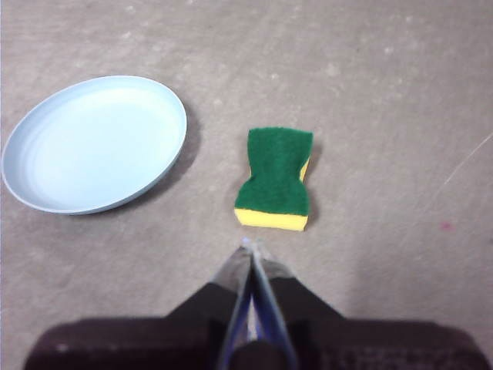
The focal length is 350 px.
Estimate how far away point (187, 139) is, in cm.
40.9
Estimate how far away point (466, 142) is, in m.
0.379
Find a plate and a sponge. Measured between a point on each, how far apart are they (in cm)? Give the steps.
Plate: at (95, 146), depth: about 40.1 cm
Sponge: at (273, 198), depth: about 31.4 cm
Gap in the image plane: about 20.7 cm
Depth gap = 40.1 - 31.4 = 8.7 cm
Straight-line distance = sqrt(gap in the image plane^2 + depth gap^2) = sqrt(20.7^2 + 8.7^2) = 22.5 cm
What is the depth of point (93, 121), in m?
0.423
